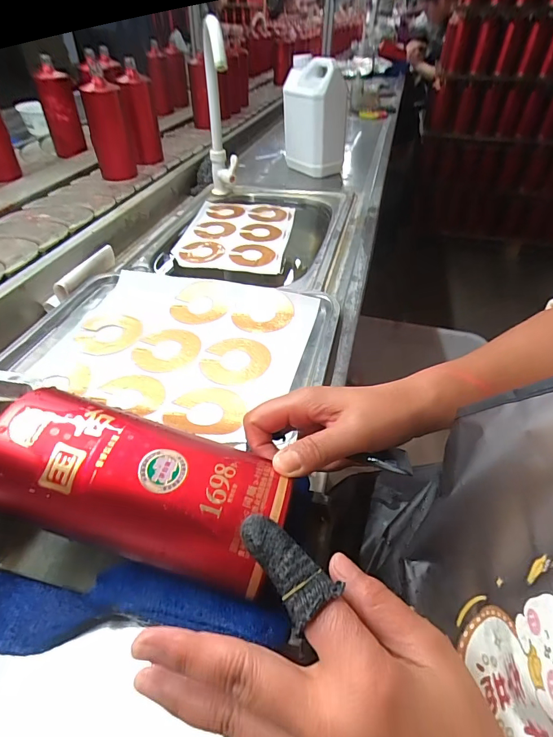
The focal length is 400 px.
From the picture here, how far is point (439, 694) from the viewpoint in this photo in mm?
163

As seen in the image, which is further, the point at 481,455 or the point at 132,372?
the point at 132,372

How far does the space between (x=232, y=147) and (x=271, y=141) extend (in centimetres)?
39.4

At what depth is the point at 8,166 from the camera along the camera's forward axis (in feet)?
3.156

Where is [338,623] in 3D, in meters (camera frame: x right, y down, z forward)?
(0.027, 0.112, 0.174)

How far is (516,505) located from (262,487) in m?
0.133

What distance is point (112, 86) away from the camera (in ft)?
2.899

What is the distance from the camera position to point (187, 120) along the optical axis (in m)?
1.373

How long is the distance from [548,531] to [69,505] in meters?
0.247

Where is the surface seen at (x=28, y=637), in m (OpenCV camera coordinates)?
(-0.168, 0.182, 0.268)

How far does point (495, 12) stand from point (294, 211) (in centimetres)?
161.0

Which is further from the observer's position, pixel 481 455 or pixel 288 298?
pixel 288 298

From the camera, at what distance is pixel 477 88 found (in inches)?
71.71

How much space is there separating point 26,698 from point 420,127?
2.549m

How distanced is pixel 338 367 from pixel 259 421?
0.198 m

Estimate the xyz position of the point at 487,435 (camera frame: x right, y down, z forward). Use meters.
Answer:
(0.114, 0.036, 0.214)

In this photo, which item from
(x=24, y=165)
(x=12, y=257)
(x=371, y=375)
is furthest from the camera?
(x=371, y=375)

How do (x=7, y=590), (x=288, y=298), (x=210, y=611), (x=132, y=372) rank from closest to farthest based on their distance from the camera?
(x=210, y=611) → (x=7, y=590) → (x=132, y=372) → (x=288, y=298)

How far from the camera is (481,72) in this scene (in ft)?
5.925

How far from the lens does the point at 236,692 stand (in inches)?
6.52

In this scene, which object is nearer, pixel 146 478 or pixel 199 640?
pixel 199 640

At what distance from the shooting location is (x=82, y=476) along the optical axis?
8.59 inches

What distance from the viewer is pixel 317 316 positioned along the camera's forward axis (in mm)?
532
